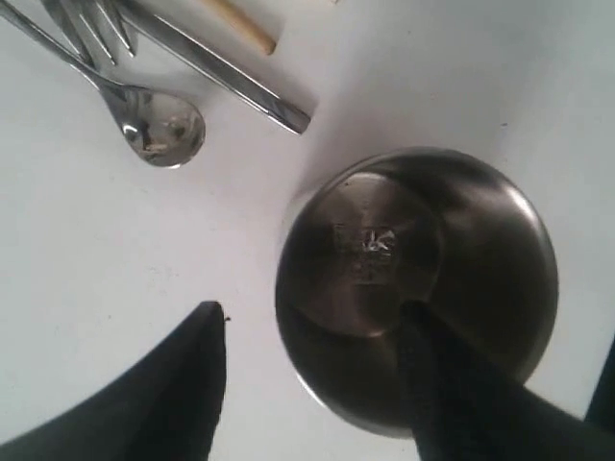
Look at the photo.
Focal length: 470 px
I want to know how far the steel mug at (423, 279) is from the camera. (in centimetres) 20.7 cm.
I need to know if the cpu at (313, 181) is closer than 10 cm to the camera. Can't see any cpu.
